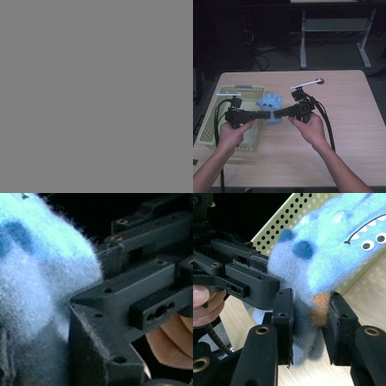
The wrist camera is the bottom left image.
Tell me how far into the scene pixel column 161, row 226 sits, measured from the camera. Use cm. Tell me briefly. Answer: Approximately 17.4 cm.
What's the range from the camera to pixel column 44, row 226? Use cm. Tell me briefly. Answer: Depth: 11.2 cm.
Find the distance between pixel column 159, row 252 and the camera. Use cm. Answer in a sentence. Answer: It's 17.6 cm away.
